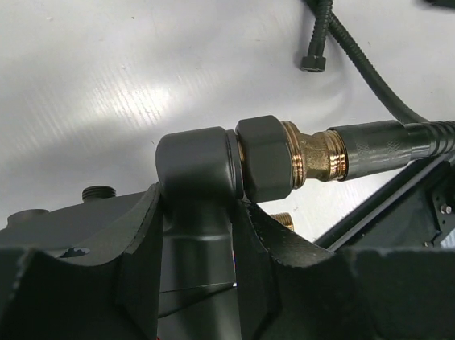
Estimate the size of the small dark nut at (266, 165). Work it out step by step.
True size ≈ 3.3 cm
Endpoints: (259, 117), (272, 199)
Apparent size = √((272 - 259)² + (199 - 117)²) = 83 px
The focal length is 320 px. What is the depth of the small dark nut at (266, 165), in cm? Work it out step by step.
Depth = focal length · true size / apparent size = 320 · 3.3 / 83 = 12.7 cm
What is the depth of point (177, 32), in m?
0.268
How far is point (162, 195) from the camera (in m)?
0.129
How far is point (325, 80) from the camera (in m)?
0.339
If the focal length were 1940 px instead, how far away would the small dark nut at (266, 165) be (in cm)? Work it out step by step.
Depth = focal length · true size / apparent size = 1940 · 3.3 / 83 = 77.1 cm
